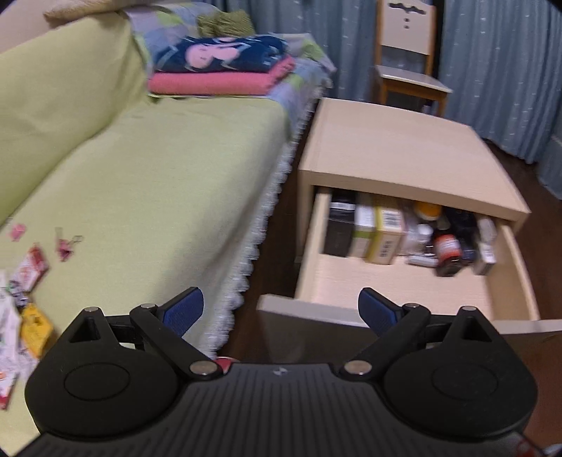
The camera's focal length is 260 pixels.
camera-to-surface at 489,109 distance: 1.3 m.
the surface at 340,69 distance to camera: 1.5 m.
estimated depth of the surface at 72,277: 0.3 m.
